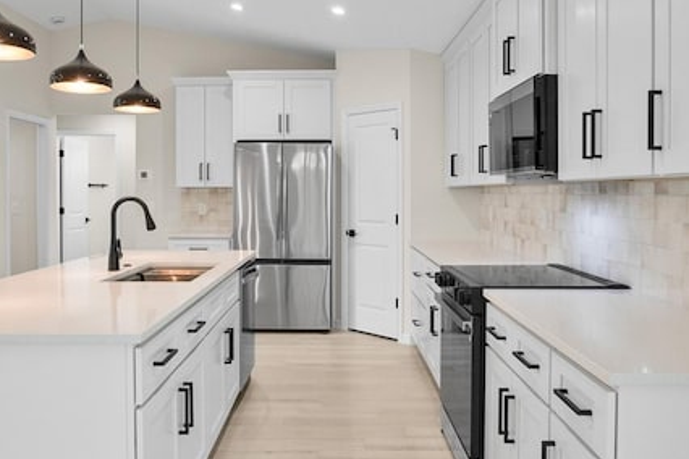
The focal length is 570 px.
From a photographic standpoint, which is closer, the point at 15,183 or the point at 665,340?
the point at 665,340

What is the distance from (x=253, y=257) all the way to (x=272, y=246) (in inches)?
58.8

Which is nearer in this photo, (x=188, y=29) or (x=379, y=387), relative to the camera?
(x=379, y=387)

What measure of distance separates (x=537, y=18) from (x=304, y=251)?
3408 mm

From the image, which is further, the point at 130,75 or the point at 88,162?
the point at 88,162

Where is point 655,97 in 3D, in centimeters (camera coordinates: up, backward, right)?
(40, -172, 93)

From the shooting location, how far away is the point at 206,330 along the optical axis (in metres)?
2.67

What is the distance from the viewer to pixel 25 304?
7.08ft

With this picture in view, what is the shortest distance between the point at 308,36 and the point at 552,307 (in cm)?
402

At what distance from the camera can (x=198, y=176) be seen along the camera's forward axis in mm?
6090

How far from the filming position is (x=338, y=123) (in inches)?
220

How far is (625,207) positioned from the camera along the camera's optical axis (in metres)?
2.57

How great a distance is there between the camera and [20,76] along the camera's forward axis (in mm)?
5628

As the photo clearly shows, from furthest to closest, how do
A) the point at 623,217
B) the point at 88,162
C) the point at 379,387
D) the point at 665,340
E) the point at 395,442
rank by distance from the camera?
1. the point at 88,162
2. the point at 379,387
3. the point at 395,442
4. the point at 623,217
5. the point at 665,340

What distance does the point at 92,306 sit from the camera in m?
2.14

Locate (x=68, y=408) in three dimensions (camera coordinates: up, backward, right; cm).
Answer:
(-55, -176, -86)

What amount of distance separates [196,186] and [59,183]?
215cm

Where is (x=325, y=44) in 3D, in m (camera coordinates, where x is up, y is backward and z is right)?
(1.81, -5.46, -0.19)

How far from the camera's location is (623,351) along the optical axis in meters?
1.53

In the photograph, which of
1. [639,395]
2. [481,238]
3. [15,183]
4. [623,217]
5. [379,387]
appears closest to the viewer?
[639,395]

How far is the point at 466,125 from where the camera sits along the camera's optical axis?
4287mm

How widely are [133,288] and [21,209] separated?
15.1 feet

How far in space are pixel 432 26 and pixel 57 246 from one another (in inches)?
193
